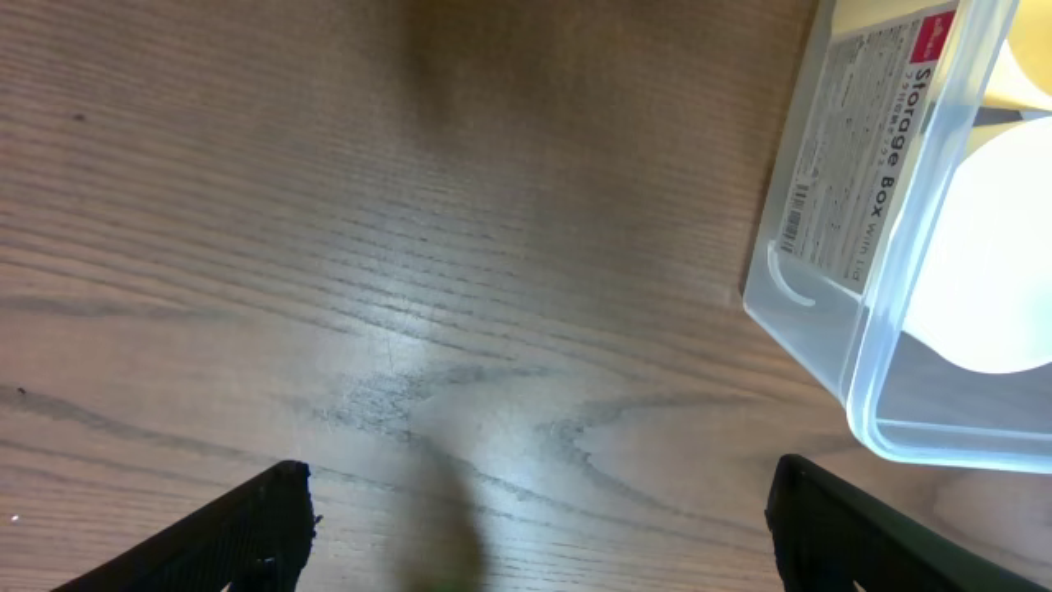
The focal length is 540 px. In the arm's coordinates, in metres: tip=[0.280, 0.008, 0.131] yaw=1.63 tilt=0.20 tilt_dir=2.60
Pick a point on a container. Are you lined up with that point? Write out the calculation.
Container: pixel (899, 56)
Going straight down, the gripper lands at: (490, 279)
Error right in the picture ≈ 0.117 m
Error up in the picture ≈ 0.083 m
Picture right, in the arm's axes = (cos(yaw), sin(yaw)) = (cos(1.63), sin(1.63)) = (-0.059, 0.998)
Picture up, in the arm's axes = (-sin(yaw), cos(yaw)) = (-0.998, -0.059)
Move = error right * picture right + error up * picture up = 0.117 * (-0.059, 0.998) + 0.083 * (-0.998, -0.059) = (-0.090, 0.112) m
New position = tip + move = (0.280, 0.008) + (-0.090, 0.112) = (0.190, 0.120) m
Length of the move = sqrt((-0.090)^2 + 0.112^2) = 0.144 m
Lined up (within 0.02 m)? 0.144 >= 0.02, so no
